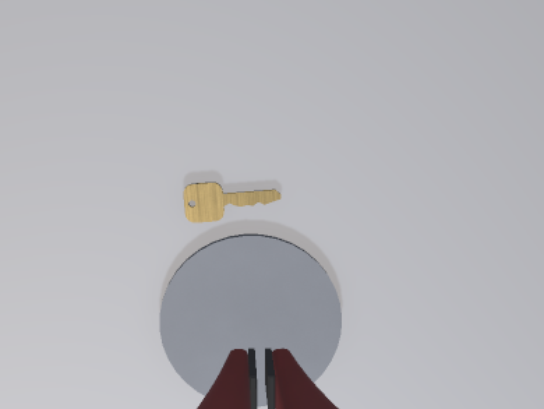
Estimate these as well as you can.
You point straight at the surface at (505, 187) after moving 6 in to the right and 2 in up.
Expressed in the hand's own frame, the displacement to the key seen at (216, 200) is 1 in to the left, 2 in up and 4 in forward.
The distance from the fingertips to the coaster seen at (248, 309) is 4 in.
